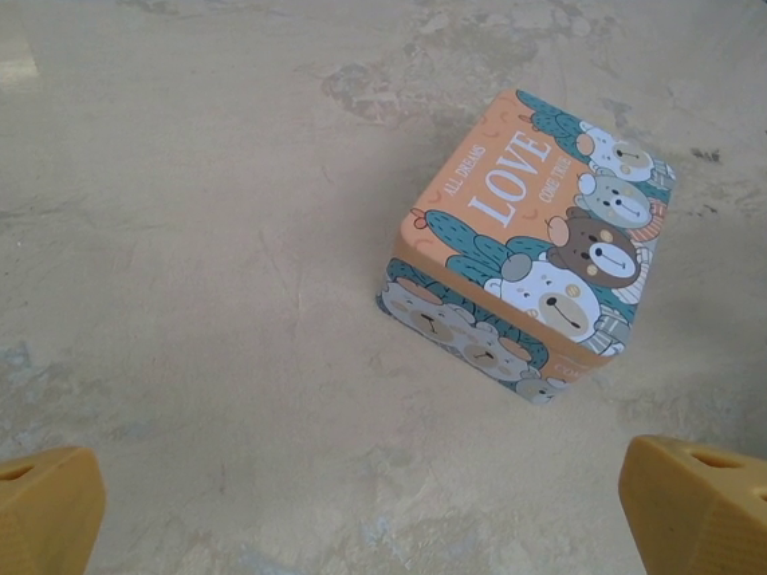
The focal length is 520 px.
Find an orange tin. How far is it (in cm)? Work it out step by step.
Location: (519, 266)
Opposite edges: (433, 181), (636, 305)
Size in pixels = √((636 − 433)² + (305 − 181)²) = 238 px
Actual size ≈ 12.8 cm
Distance = focal length × actual size ÷ size in pixels = 520 × 12.8 ÷ 238 = 28.0 cm
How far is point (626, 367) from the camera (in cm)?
33.9
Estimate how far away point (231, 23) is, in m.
0.479
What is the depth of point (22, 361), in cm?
27.9
